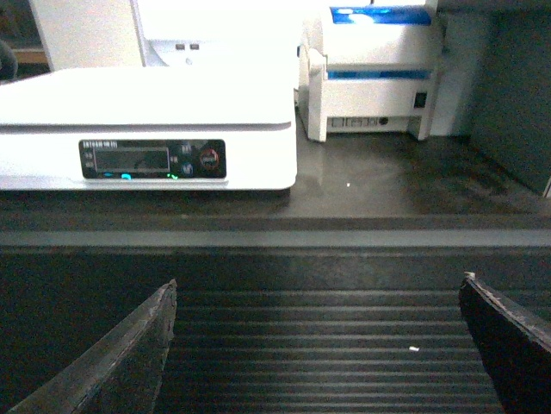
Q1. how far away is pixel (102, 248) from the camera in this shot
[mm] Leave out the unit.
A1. 337

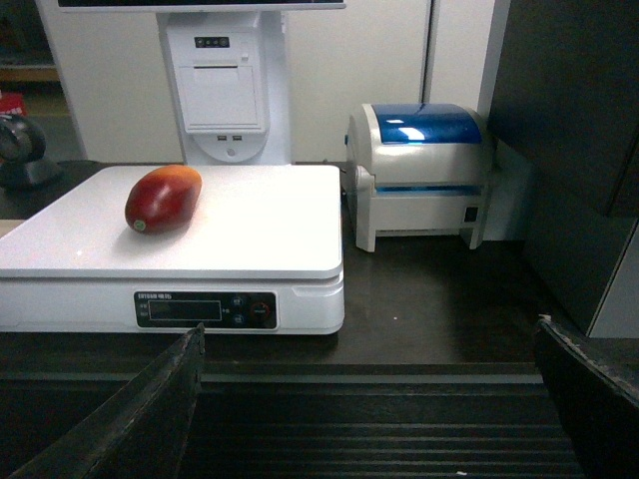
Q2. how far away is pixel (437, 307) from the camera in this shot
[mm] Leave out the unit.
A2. 454

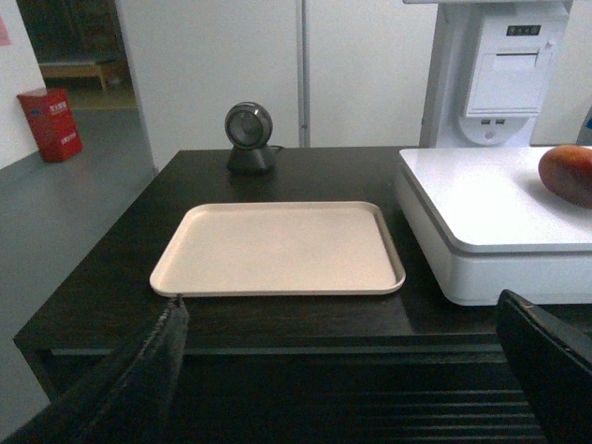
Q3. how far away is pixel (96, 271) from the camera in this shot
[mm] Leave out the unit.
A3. 487

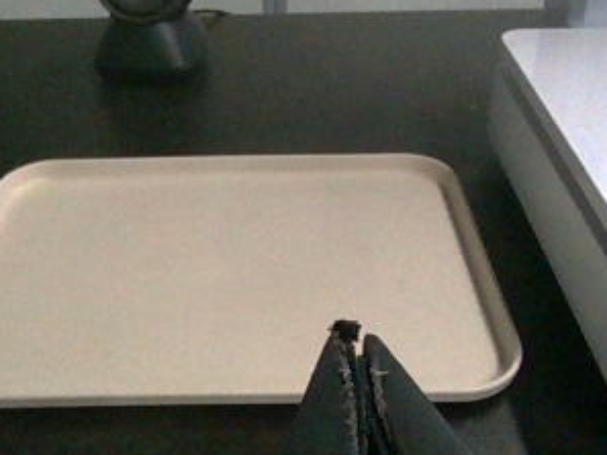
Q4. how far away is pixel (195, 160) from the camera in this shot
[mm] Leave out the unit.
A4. 562

